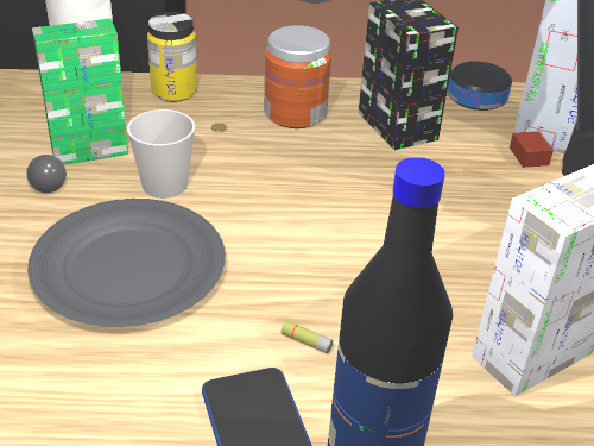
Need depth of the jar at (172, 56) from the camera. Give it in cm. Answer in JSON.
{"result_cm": 110.5}

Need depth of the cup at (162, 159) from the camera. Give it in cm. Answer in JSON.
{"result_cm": 93.7}

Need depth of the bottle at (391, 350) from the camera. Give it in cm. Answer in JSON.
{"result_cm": 56.1}

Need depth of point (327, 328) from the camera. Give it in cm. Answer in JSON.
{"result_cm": 82.7}

